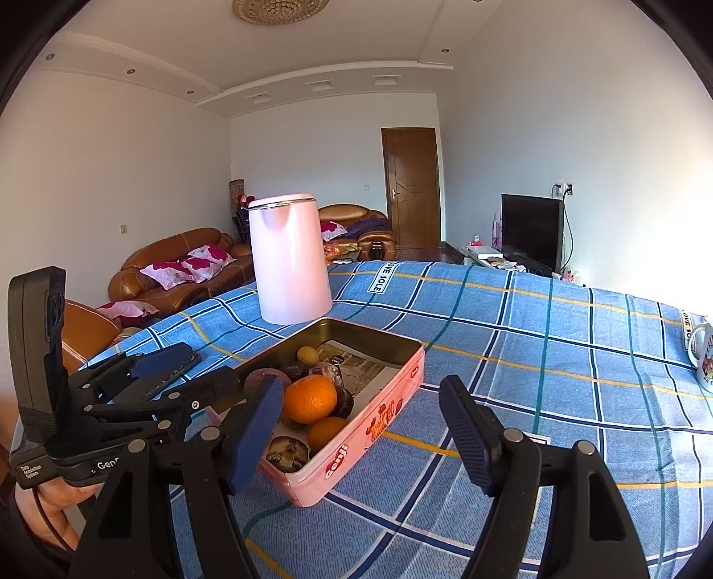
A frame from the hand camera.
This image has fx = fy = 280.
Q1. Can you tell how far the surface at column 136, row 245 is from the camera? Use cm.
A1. It's about 213.1 cm away.

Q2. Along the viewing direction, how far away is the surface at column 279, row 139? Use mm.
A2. It's roughly 3707 mm from the lens.

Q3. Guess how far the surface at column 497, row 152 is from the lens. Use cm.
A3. 205.4 cm from the camera.

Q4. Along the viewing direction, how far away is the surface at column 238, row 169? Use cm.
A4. The surface at column 238, row 169 sits about 388.0 cm away.

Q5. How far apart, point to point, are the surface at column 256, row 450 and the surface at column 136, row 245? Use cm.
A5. Estimated: 319.1 cm.

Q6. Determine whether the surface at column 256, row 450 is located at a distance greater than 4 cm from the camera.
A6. Yes.

